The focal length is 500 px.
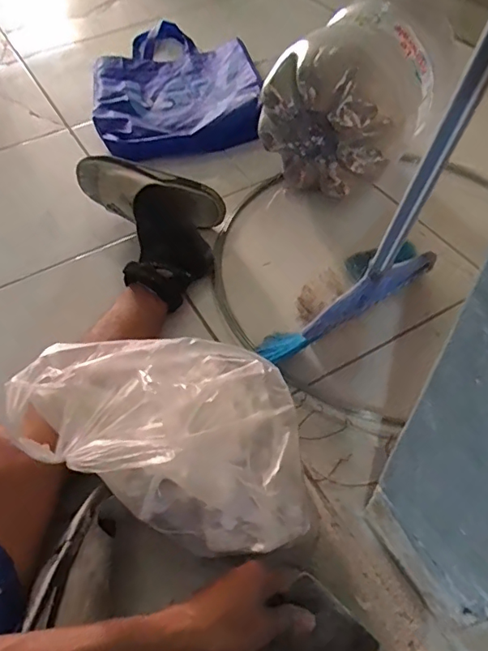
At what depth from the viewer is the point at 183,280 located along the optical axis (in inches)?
29.15

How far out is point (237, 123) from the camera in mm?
996

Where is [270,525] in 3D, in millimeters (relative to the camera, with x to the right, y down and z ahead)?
(23, 175, 433)

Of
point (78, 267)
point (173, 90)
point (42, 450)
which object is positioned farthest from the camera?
point (173, 90)

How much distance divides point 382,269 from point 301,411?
199 mm

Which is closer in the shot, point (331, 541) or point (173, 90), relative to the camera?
point (331, 541)

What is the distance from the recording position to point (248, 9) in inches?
60.85

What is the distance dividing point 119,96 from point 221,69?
24.9 centimetres

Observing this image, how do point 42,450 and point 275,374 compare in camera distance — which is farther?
point 275,374

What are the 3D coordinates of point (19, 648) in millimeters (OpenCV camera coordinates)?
(-149, 215, 328)

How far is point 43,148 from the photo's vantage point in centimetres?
110.3

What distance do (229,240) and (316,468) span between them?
0.405 meters

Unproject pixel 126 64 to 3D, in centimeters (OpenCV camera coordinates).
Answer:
(-28.4, -62.9, 119.5)

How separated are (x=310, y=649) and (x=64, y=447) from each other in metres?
0.270

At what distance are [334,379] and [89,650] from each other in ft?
1.359

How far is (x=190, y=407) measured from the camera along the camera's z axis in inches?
17.42

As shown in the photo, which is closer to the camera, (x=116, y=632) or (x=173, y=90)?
(x=116, y=632)

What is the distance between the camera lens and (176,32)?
129.3 centimetres

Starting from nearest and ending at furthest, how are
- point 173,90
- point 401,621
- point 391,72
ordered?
point 401,621
point 391,72
point 173,90

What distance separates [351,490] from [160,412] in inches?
9.69

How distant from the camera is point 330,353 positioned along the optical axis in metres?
0.678

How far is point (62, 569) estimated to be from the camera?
0.442 m

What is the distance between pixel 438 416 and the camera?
13.00 inches
